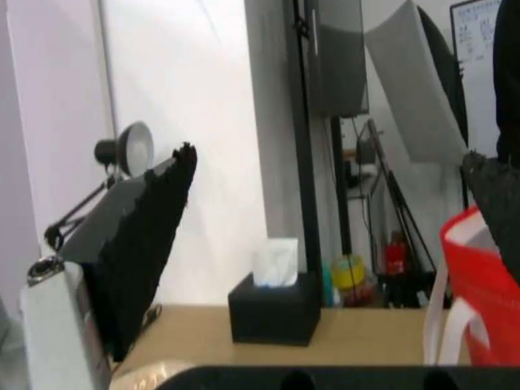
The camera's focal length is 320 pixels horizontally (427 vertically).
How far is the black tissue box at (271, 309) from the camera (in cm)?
78.8
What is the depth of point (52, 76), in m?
1.061
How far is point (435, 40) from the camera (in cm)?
152.6
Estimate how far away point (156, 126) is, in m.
0.992
